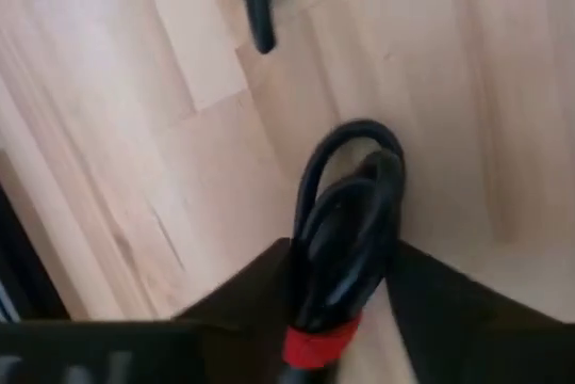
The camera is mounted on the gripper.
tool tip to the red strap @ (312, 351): 2.9 centimetres.
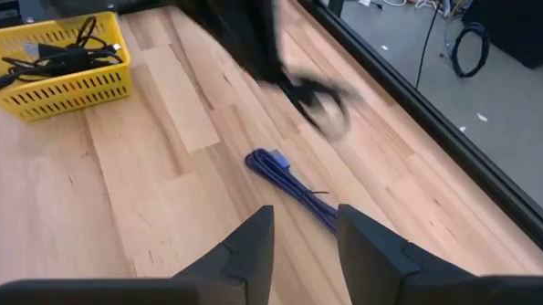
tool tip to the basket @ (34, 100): 37.1 centimetres.
